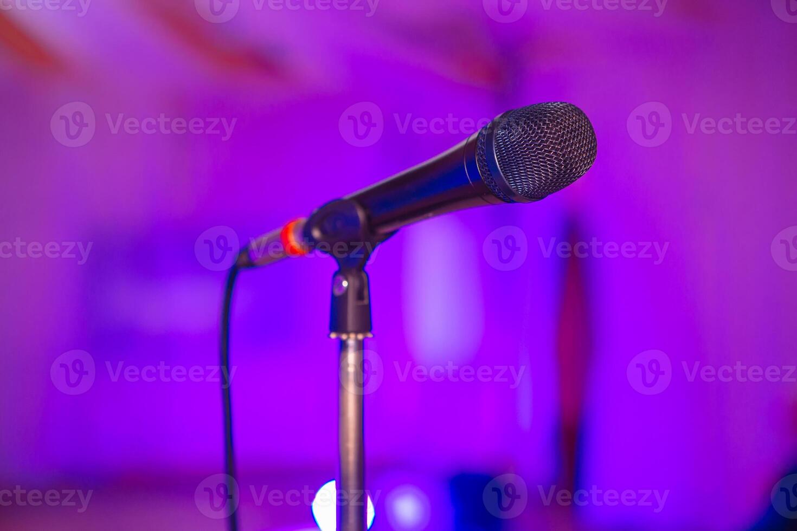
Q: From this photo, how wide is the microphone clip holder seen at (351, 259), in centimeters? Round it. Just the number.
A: 3
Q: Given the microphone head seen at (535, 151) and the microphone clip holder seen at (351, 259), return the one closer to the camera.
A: microphone head
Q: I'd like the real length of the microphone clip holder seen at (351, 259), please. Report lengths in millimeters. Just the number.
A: 76
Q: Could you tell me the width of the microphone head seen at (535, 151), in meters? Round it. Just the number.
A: 0.04
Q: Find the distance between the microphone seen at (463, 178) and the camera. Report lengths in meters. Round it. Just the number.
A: 0.28
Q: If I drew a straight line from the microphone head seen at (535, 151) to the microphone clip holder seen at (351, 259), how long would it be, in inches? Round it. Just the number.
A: 5
